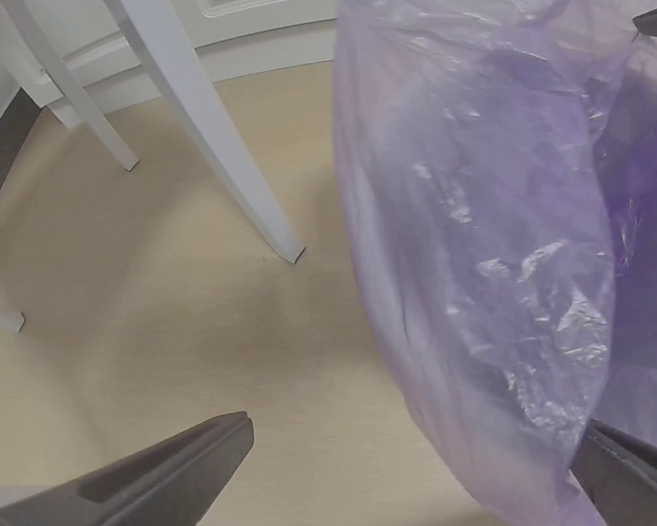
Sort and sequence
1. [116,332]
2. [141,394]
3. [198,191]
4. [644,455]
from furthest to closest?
1. [198,191]
2. [116,332]
3. [141,394]
4. [644,455]

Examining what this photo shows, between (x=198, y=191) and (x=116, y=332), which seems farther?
(x=198, y=191)

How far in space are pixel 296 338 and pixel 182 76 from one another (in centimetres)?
26.9

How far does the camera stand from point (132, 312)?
0.431 metres

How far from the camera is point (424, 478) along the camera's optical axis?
0.917ft

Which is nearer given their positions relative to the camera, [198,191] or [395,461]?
[395,461]

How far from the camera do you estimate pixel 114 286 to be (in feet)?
1.495

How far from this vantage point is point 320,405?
33.3 cm

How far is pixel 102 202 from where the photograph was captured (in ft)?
1.765

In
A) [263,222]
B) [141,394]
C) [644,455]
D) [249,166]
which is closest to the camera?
[644,455]

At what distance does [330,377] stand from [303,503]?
0.129 m

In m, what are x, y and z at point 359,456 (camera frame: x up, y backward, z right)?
(-0.186, -0.303, 0.023)

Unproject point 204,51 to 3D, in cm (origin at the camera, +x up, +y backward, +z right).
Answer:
(36.9, -54.3, -23.4)

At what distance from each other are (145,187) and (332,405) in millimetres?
442

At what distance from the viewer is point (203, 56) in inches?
21.82

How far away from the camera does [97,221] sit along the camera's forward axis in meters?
0.521

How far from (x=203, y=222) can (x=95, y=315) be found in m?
0.205

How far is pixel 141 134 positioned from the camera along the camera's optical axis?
23.41 inches

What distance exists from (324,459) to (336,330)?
0.132m

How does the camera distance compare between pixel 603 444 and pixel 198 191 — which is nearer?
pixel 603 444

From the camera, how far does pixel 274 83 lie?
22.46 inches

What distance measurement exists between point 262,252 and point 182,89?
0.809 ft

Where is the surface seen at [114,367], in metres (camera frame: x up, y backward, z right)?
(-0.131, -0.404, -0.278)
